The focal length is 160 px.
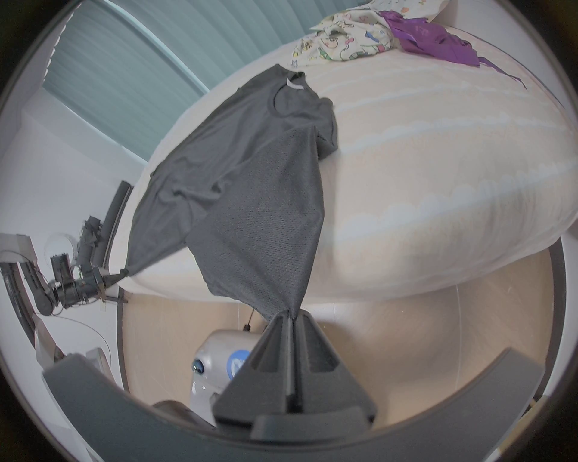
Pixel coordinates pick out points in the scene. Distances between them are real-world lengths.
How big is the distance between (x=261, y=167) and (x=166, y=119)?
2.257 metres

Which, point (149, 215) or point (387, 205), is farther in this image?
point (149, 215)

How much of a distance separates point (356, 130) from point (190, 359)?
1.149m

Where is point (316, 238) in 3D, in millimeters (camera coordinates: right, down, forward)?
(19, 5, 104)

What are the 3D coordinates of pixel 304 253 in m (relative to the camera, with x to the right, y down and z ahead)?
(0.010, 0.014, 0.102)

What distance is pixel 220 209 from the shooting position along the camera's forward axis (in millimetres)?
152

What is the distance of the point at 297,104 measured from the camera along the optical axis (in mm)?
194

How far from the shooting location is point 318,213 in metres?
0.108

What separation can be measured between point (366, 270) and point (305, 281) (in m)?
0.045

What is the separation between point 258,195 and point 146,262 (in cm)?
30.7

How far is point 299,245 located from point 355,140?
115 mm

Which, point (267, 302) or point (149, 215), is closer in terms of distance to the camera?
point (267, 302)

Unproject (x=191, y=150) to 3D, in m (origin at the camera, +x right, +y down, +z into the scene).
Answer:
(-0.246, -0.206, 0.329)

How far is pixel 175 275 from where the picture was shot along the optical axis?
0.672 ft

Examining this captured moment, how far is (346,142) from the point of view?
0.134 meters

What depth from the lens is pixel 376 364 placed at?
328mm

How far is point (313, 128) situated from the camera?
114 mm

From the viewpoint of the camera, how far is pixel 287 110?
0.651 feet

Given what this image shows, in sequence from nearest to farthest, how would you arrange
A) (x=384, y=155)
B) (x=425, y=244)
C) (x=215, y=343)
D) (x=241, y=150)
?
(x=425, y=244), (x=384, y=155), (x=241, y=150), (x=215, y=343)

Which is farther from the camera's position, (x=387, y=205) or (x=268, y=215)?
(x=268, y=215)

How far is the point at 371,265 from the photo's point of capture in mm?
100

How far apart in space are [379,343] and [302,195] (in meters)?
0.470

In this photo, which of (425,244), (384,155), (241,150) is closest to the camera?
(425,244)
